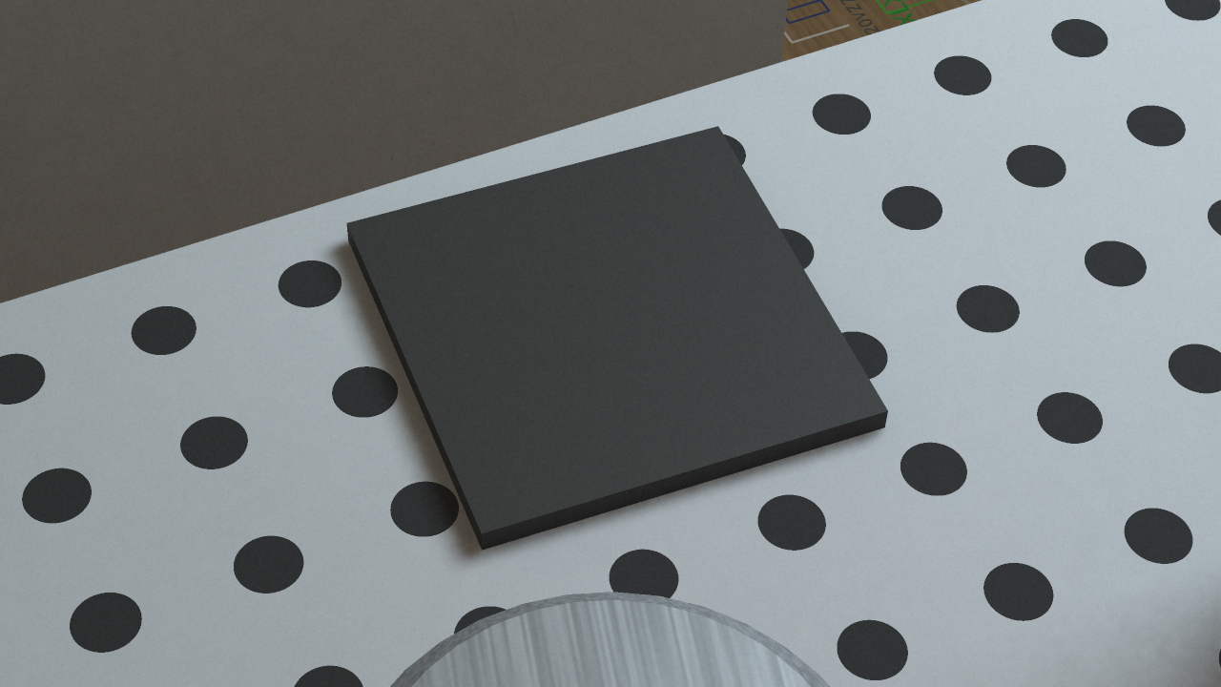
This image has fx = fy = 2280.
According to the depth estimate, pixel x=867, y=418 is 470 millimetres from the camera.
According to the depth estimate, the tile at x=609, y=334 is 483 millimetres from the camera.
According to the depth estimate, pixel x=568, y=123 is 848 millimetres from the camera.
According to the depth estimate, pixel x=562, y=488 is 456 millimetres from the camera.
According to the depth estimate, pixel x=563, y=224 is 503 millimetres from the camera.
